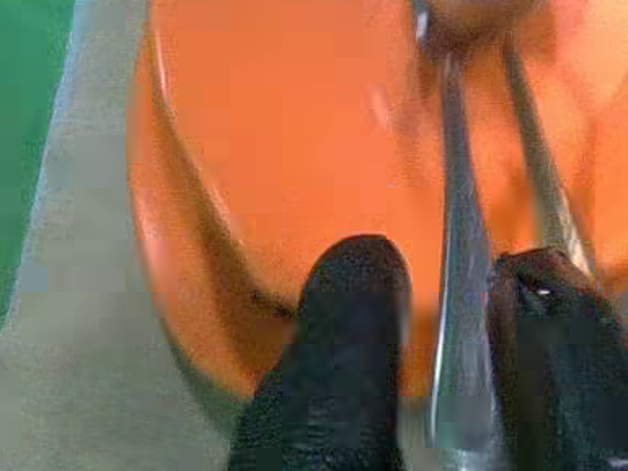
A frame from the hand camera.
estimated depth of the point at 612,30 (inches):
7.3
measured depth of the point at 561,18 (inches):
7.6
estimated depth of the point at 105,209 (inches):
12.5
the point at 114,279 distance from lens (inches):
12.0
